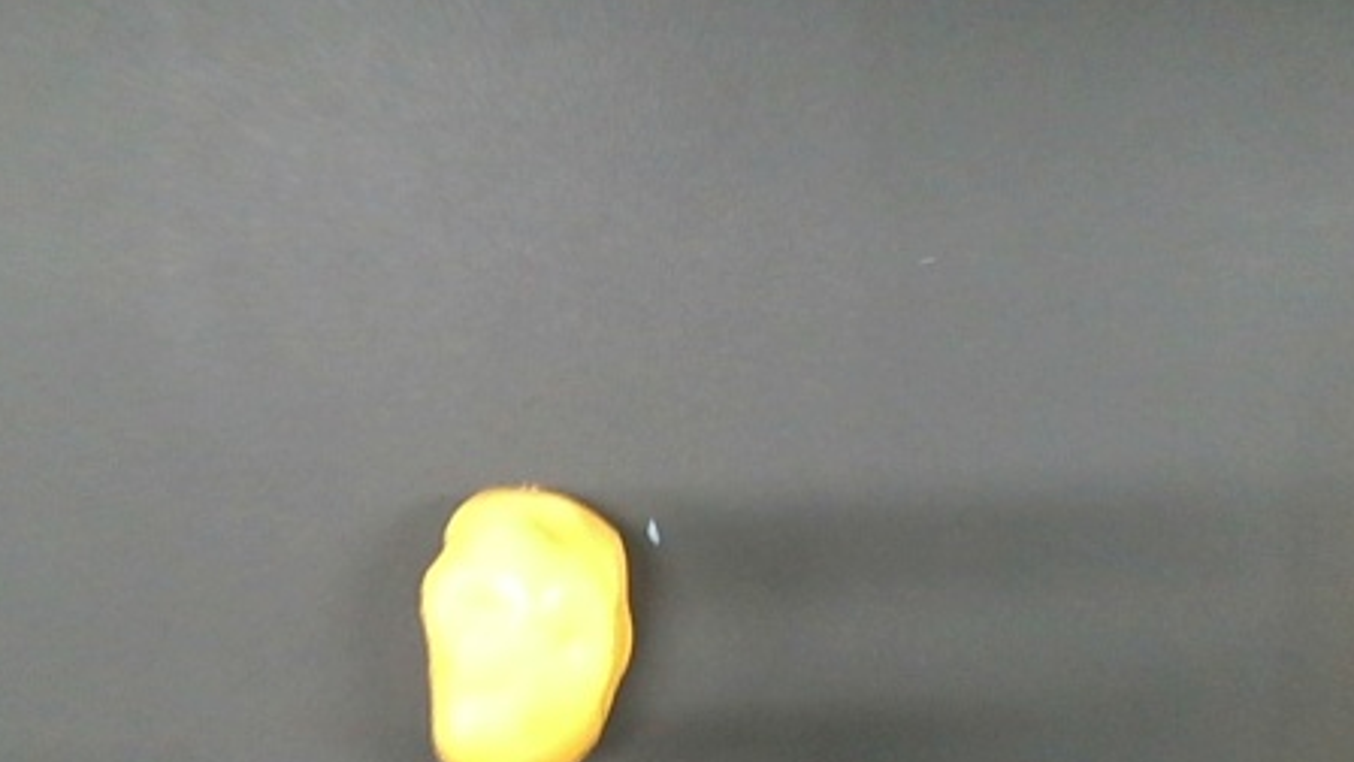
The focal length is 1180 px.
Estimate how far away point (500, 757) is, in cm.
34.4
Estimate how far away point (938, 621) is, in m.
0.386
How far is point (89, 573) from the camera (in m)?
0.385
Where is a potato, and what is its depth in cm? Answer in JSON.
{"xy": [524, 636], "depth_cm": 33.4}
